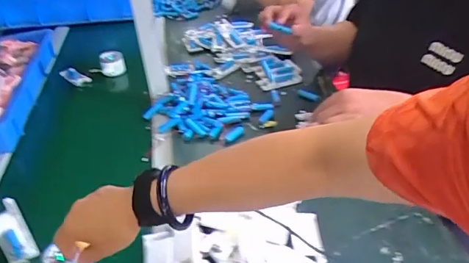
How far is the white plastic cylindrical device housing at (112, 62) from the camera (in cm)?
116.9
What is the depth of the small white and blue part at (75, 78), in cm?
117.6
